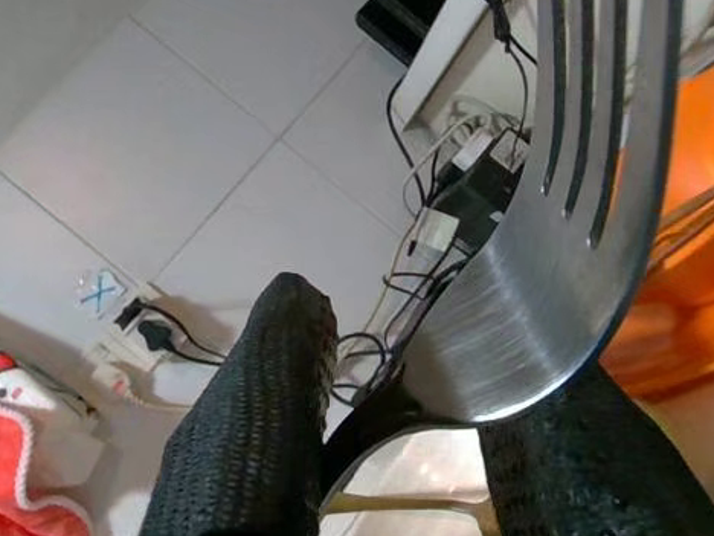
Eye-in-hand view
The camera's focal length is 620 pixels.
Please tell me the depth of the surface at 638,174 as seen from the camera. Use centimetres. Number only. 6.7
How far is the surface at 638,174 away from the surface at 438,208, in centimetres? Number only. 65.8
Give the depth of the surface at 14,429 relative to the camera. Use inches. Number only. 26.5
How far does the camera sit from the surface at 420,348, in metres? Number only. 0.086
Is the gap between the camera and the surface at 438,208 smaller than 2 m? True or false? True.
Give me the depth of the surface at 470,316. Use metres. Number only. 0.085
